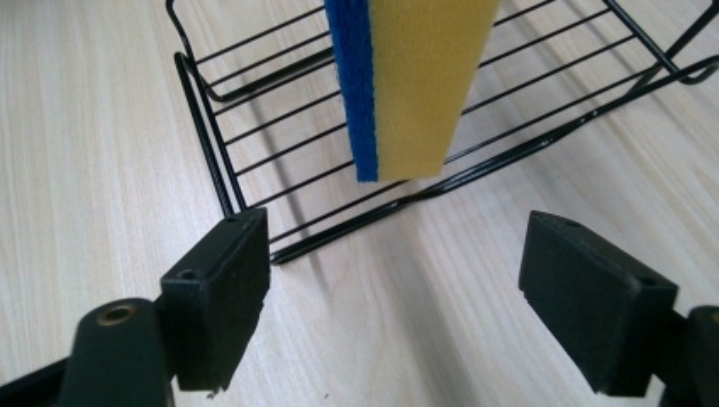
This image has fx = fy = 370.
d(point (300,70), the sponge near (407,83)): 14.3 centimeters.
camera range to point (170,290): 6.3 centimeters.
deeper of point (434,311) and the sponge near (407,83): Point (434,311).
viewer distance to point (300,70): 22.1 centimeters.
camera depth of point (48,236): 20.6 centimeters.
